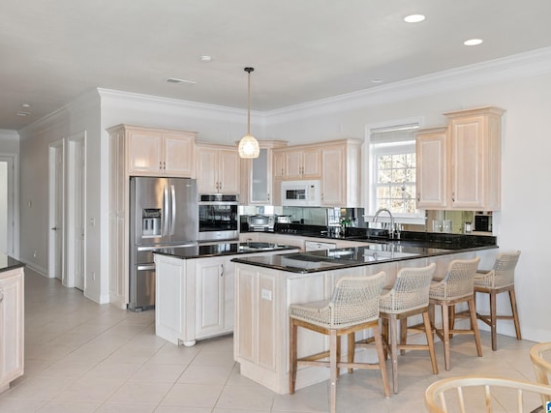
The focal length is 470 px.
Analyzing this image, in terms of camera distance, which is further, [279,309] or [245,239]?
[245,239]

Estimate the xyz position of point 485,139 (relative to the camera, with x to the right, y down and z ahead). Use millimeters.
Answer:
(2146, -683, 4836)

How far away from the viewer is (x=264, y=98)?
266 inches

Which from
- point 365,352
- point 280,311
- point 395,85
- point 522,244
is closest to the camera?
point 280,311

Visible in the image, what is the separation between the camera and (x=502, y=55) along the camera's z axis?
4784mm

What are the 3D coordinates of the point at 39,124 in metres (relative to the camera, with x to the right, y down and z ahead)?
(-4.37, -1.52, 8.60)

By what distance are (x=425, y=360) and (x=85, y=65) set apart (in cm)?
453

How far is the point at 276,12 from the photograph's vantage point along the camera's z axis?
142 inches

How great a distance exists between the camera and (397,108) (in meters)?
6.01

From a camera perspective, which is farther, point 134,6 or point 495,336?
point 495,336

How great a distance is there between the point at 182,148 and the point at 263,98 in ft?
4.60

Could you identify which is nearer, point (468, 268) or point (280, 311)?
point (280, 311)

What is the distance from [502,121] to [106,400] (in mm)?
4596

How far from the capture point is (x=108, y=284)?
6312mm

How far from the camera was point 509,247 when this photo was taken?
500 cm

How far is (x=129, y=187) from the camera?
5.93m

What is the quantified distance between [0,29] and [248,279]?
2995 millimetres

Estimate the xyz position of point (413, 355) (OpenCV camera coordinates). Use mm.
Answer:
(1263, 1361, 4307)

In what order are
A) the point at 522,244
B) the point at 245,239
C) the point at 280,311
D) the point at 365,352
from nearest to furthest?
1. the point at 280,311
2. the point at 365,352
3. the point at 522,244
4. the point at 245,239

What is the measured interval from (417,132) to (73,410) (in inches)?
172

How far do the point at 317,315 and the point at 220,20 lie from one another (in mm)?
2436

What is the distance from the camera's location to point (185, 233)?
6.34 meters

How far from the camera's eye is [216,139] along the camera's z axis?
739 cm
